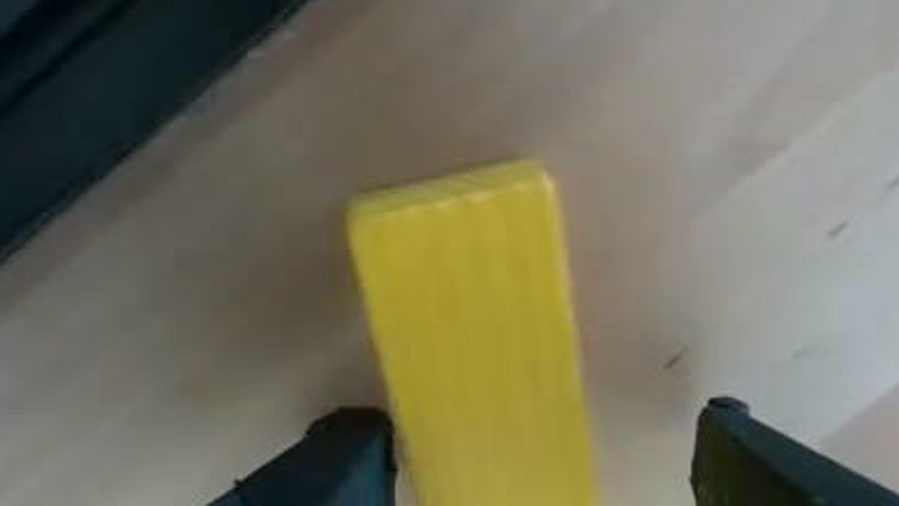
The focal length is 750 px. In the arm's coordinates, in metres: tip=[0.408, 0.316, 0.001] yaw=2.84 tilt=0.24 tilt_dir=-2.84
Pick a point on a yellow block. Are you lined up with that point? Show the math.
Yellow block: at (456, 236)
Spot straight below the gripper: (545, 434)
Error right in the picture ≈ -0.015 m
Error up in the picture ≈ 0.032 m
Picture right, in the arm's axes = (cos(yaw), sin(yaw)) = (cos(2.84), sin(2.84)) = (-0.955, 0.297)
Picture up, in the arm's axes = (-sin(yaw), cos(yaw)) = (-0.297, -0.955)
Move = error right * picture right + error up * picture up = -0.015 * (-0.955, 0.297) + 0.032 * (-0.297, -0.955) = (0.005, -0.035) m
Goal = tip + move = (0.408, 0.316) + (0.005, -0.035) = (0.413, 0.281) m
Distance to move = sqrt(0.005^2 + (-0.035)^2) = 0.035 m
Lined up (within 0.02 m)? 0.035 >= 0.02, so no
